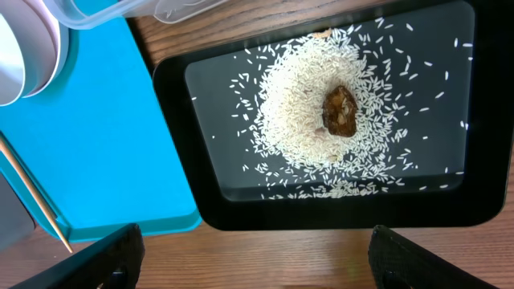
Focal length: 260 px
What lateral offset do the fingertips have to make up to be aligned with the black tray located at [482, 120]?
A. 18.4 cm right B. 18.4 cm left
A
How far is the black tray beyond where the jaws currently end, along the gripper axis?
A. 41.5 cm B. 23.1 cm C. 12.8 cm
C
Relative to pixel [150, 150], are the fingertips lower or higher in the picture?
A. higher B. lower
B
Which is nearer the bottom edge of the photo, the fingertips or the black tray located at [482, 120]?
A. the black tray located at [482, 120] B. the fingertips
B
